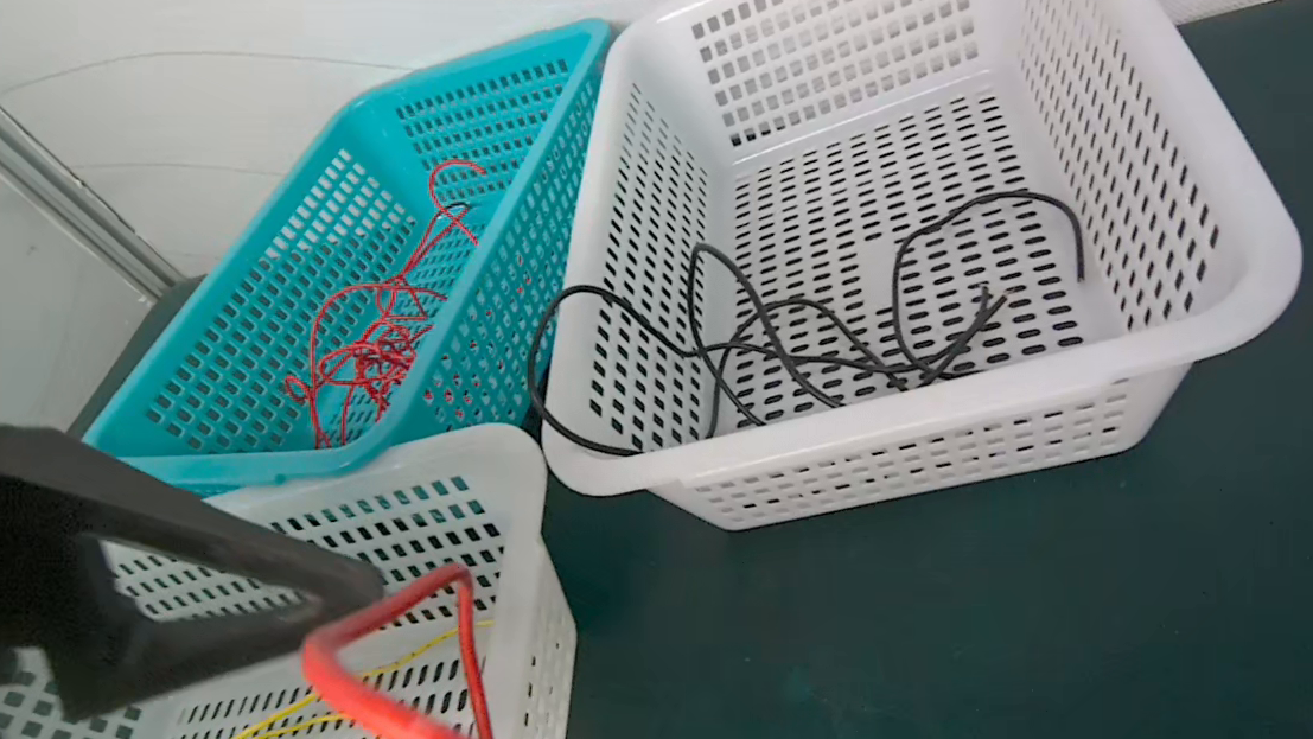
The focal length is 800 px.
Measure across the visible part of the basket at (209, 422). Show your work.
True span ≈ 32.3 cm
Edge pixels: (255, 484), (606, 45)
Apparent span = √((606 − 255)² + (484 − 45)²) = 562 px
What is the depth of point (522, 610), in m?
0.275
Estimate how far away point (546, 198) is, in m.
0.474
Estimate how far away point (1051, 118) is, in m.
0.427
